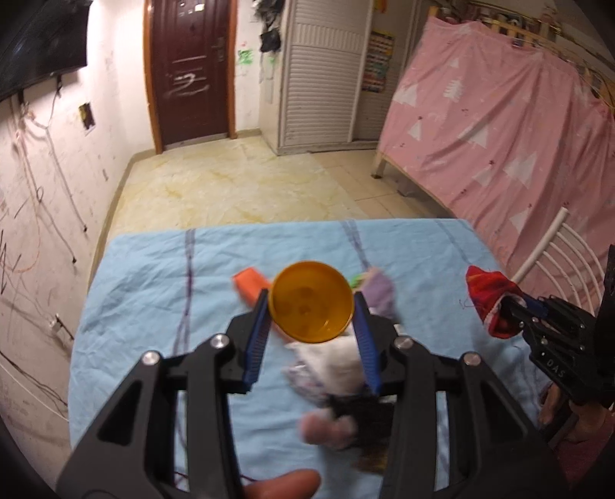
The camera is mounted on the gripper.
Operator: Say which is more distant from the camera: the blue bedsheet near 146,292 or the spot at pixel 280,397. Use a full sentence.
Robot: Of the blue bedsheet near 146,292 and the spot at pixel 280,397, the one with the larger depth is the blue bedsheet near 146,292.
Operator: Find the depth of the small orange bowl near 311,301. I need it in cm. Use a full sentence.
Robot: Measured from the camera, the small orange bowl near 311,301 is 11.3 cm away.
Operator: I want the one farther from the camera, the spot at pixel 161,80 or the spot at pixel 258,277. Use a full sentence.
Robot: Of the spot at pixel 161,80 and the spot at pixel 258,277, the more distant from the viewpoint is the spot at pixel 161,80.
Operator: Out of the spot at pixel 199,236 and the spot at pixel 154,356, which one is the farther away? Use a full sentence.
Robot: Given the spot at pixel 199,236 and the spot at pixel 154,356, the farther one from the lens is the spot at pixel 199,236.
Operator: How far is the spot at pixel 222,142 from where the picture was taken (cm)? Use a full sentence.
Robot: From the look of it, the spot at pixel 222,142 is 219.4 cm from the camera.
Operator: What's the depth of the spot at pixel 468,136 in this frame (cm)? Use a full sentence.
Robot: The spot at pixel 468,136 lies at roughly 110.7 cm from the camera.
